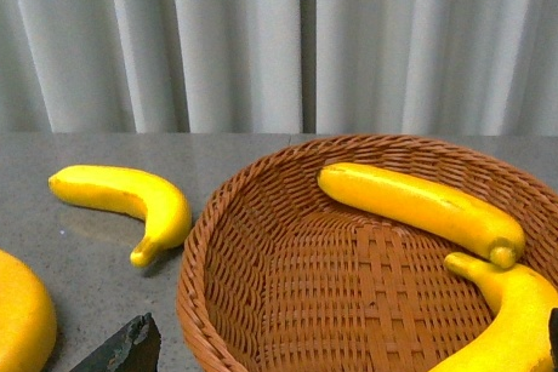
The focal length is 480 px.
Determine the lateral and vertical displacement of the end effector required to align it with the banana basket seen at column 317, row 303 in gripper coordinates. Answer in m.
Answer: Right 0.003 meters / down 0.146 meters
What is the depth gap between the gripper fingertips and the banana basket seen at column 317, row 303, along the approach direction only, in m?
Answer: Approximately 0.181 meters
